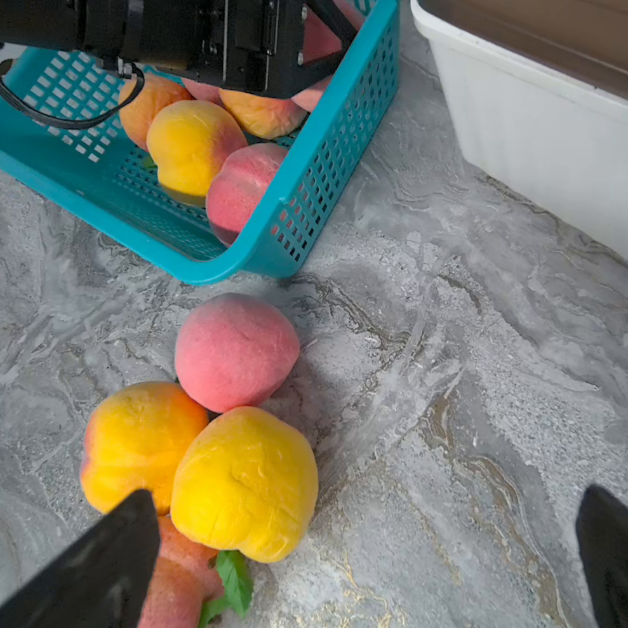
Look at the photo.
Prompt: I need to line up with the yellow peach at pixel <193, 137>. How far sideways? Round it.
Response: Just about 14 cm to the left.

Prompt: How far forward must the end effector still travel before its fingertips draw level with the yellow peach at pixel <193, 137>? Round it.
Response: I'd say 28 cm.

